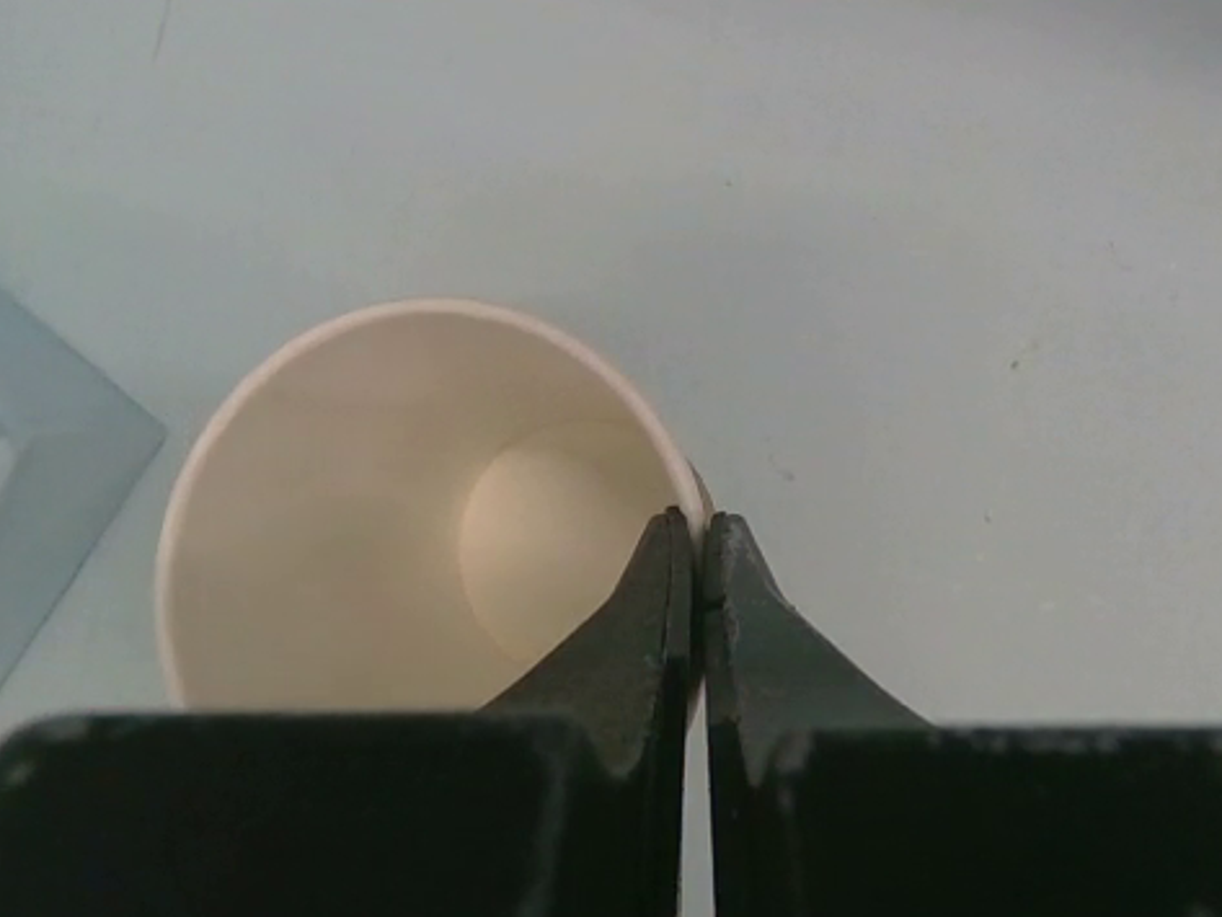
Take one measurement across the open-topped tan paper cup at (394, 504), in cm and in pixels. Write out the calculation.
Physical size: about 8.2 cm
Opposite edges: (171, 504), (704, 504)
Size in pixels = 704 - 171 = 533 px
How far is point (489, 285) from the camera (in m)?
0.276
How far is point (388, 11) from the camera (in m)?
0.280
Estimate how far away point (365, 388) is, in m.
0.166
